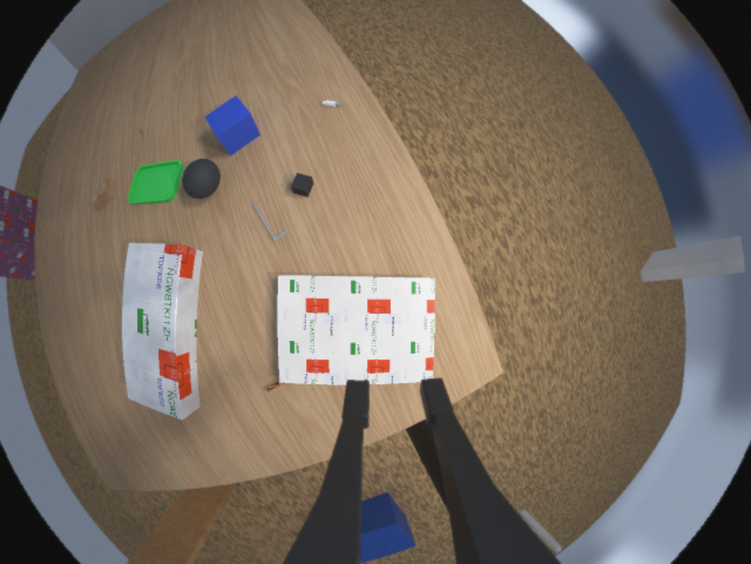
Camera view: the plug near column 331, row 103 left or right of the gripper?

left

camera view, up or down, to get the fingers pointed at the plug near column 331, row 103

up

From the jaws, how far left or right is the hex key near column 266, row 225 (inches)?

left 6 inches

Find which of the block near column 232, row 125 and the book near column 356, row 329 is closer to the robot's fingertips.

the book

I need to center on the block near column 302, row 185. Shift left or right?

left

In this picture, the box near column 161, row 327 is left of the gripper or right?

left

